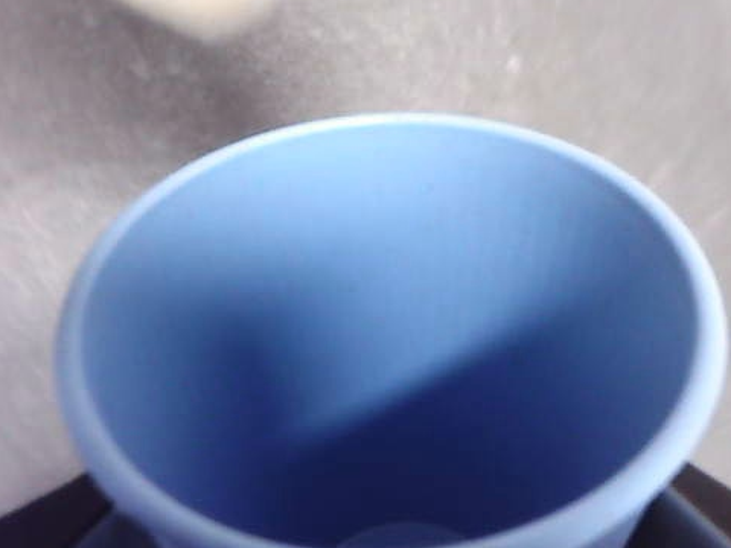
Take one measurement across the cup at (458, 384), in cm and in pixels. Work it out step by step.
Real size ≈ 7.1 cm
Edge pixels: (60, 391), (721, 381)
Apparent size = sqrt((721 - 60)^2 + (391 - 381)^2) = 661 px
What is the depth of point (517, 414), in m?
0.132
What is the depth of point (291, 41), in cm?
25.3
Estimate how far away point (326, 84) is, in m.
0.263
